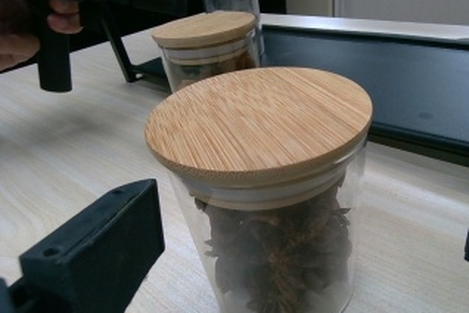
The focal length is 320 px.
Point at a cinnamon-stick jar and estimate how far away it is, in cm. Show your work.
Location: (205, 42)
Edges: (162, 59), (254, 32)
Span in the image = √((254 - 162)² + (59 - 32)²) = 96 px
True span ≈ 5.6 cm
Depth = focal length × true span / span in the image = 320 × 5.6 / 96 = 18.7 cm
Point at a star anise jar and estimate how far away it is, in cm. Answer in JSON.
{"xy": [255, 135], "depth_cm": 7.9}
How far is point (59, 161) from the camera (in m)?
0.25
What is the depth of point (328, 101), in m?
0.09
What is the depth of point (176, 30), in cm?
18.8
